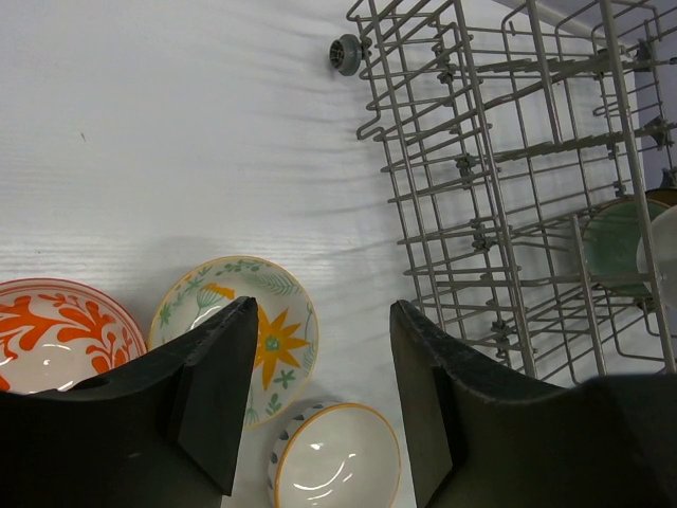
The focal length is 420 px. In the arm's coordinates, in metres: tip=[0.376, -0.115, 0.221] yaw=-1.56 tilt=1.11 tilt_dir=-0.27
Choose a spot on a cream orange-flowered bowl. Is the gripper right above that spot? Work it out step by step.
Cream orange-flowered bowl: at (67, 332)
Going straight down, the gripper lands at: (208, 314)
Gap right in the picture ≈ -0.092 m
Gap up in the picture ≈ -0.013 m
Picture right, in the arm's axes = (cos(yaw), sin(yaw)) = (cos(-1.56), sin(-1.56)) = (0.011, -1.000)
Picture up, in the arm's axes = (-sin(yaw), cos(yaw)) = (1.000, 0.011)
Move = gap right × picture right + gap up × picture up = -0.092 × (0.011, -1.000) + (-0.013) × (1.000, 0.011) = (-0.014, 0.092) m
New position = tip + move = (0.376, -0.115) + (-0.014, 0.092) = (0.362, -0.023) m
Distance to move = √((-0.014)² + 0.092²) = 0.093 m
Lined up (within 0.02 m)? 0.093 ≥ 0.02, so no
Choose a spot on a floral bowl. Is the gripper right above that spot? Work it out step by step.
Floral bowl: at (334, 457)
Going straight down, the gripper lands at: (208, 314)
Gap right in the picture ≈ 0.110 m
Gap up in the picture ≈ -0.121 m
Picture right, in the arm's axes = (cos(yaw), sin(yaw)) = (cos(-1.56), sin(-1.56)) = (0.011, -1.000)
Picture up, in the arm's axes = (-sin(yaw), cos(yaw)) = (1.000, 0.011)
Move = gap right × picture right + gap up × picture up = 0.110 × (0.011, -1.000) + (-0.121) × (1.000, 0.011) = (-0.120, -0.111) m
New position = tip + move = (0.376, -0.115) + (-0.120, -0.111) = (0.256, -0.226) m
Distance to move = √((-0.120)² + (-0.111)²) = 0.163 m
Lined up (within 0.02 m)? 0.163 ≥ 0.02, so no
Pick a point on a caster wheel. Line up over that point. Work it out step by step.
Caster wheel: at (346, 48)
Going straight down, the gripper lands at: (208, 314)
Gap right in the picture ≈ 0.102 m
Gap up in the picture ≈ 0.237 m
Picture right, in the arm's axes = (cos(yaw), sin(yaw)) = (cos(-1.56), sin(-1.56)) = (0.011, -1.000)
Picture up, in the arm's axes = (-sin(yaw), cos(yaw)) = (1.000, 0.011)
Move = gap right × picture right + gap up × picture up = 0.102 × (0.011, -1.000) + 0.237 × (1.000, 0.011) = (0.238, -0.099) m
New position = tip + move = (0.376, -0.115) + (0.238, -0.099) = (0.614, -0.214) m
Distance to move = √(0.238² + (-0.099)²) = 0.258 m
Lined up before moving (within 0.02 m)? 0.258 ≥ 0.02, so no
